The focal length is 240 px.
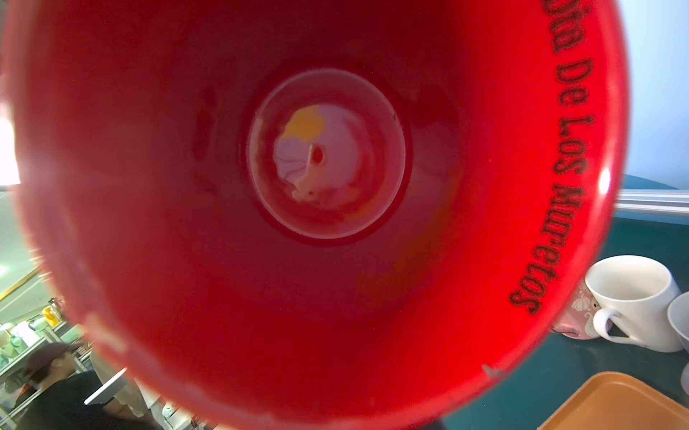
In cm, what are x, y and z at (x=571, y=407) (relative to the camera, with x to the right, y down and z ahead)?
(31.8, 27.3, 34.0)

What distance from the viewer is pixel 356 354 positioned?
0.07 metres

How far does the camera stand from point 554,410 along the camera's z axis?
352 millimetres

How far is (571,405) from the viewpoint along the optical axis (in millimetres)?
341

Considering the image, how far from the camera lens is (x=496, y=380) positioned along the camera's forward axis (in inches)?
1.95

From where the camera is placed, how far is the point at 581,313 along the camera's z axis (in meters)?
0.37

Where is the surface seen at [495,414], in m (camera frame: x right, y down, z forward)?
(0.244, 0.325, 0.393)

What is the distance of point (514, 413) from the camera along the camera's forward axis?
37.9 centimetres

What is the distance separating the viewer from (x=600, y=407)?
32.4 cm

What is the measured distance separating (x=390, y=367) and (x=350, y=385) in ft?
0.04

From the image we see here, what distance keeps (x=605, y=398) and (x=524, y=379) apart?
0.322 feet

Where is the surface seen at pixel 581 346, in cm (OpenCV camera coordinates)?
(38.3, 22.2, 39.2)

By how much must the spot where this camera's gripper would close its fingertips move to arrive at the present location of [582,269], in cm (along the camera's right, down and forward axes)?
(4.9, -3.7, -4.4)

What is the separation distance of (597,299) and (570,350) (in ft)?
0.38

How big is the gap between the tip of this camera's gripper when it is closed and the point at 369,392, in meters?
0.04

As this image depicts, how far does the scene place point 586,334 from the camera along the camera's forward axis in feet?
1.26

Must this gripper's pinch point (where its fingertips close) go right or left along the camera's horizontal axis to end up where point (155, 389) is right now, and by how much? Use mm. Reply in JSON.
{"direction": "left", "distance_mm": 38}

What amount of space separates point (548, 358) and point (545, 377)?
3.2 centimetres

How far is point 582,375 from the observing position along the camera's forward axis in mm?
363
